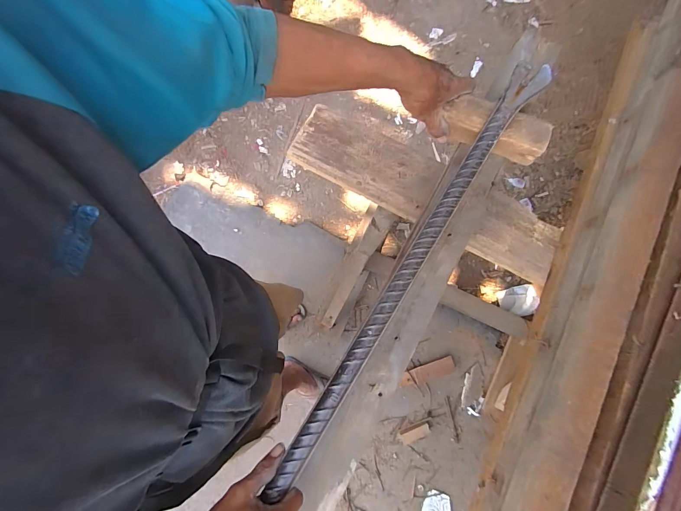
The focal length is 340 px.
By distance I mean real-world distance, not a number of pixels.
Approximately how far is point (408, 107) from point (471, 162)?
116mm

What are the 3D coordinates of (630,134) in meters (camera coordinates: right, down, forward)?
(0.523, -0.218, 0.620)

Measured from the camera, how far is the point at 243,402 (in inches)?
16.09

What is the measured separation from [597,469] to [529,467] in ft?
0.319

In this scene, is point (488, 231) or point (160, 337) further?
point (488, 231)

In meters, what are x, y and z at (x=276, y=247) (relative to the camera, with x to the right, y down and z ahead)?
(-0.255, -0.034, 1.366)

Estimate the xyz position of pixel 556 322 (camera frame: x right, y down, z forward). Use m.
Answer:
(0.346, 0.108, 0.550)

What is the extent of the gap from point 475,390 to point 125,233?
1329mm

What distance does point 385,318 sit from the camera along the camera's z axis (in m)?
0.437

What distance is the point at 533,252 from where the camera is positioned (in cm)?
63.4

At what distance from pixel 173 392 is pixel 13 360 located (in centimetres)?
15.2

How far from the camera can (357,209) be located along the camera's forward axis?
4.570 feet

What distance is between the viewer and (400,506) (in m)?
1.204

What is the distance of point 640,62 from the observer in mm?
675

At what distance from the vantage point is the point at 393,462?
123.2 centimetres

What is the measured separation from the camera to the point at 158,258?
0.842ft

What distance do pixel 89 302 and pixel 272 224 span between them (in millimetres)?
1210

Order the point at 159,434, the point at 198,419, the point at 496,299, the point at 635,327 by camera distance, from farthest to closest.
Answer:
the point at 496,299
the point at 635,327
the point at 198,419
the point at 159,434

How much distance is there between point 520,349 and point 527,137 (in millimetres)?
1019

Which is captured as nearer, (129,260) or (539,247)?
(129,260)

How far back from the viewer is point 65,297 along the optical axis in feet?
0.582

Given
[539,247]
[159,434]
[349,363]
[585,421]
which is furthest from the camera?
[539,247]

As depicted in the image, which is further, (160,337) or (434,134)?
(434,134)
